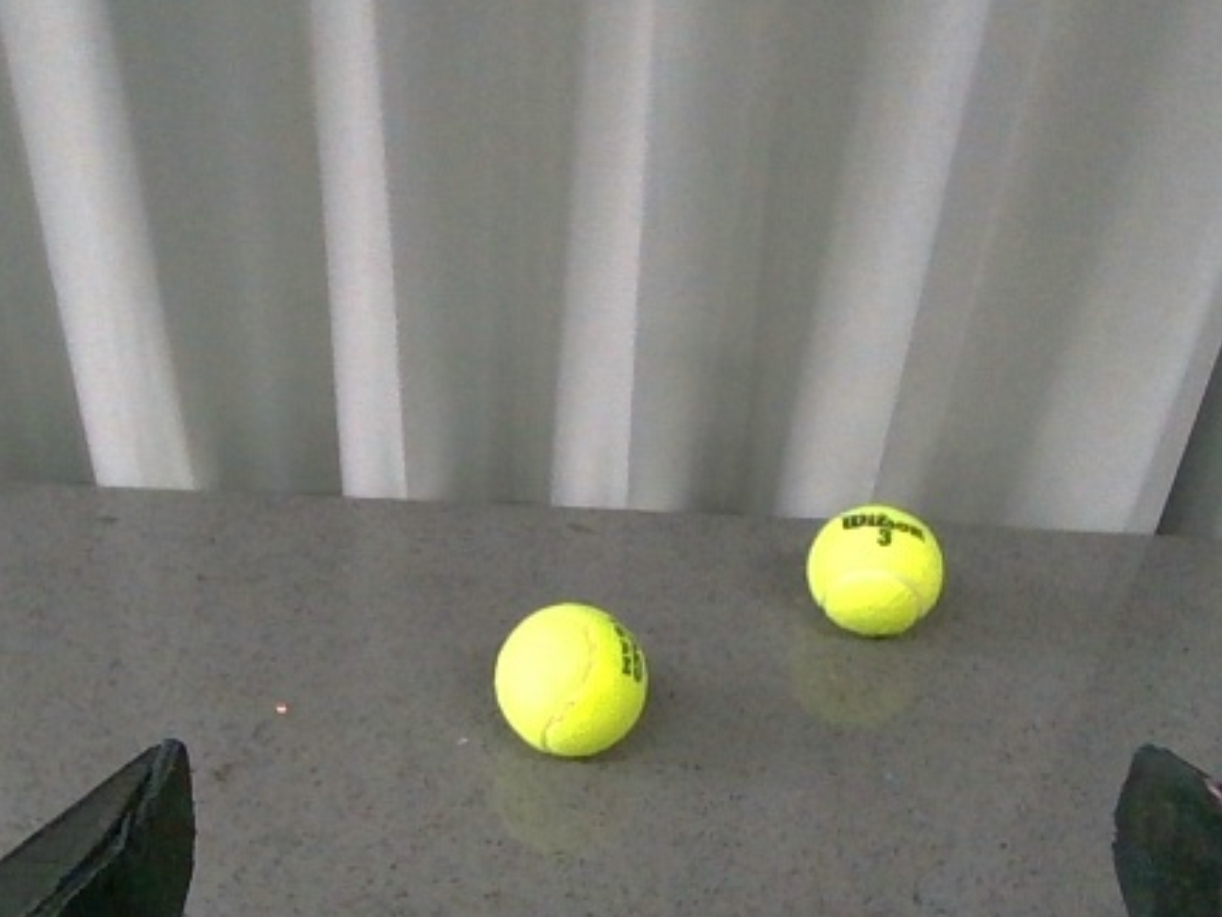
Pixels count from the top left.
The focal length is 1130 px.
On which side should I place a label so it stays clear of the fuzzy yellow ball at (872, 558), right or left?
Left.
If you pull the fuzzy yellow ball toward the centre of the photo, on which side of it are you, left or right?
Left.
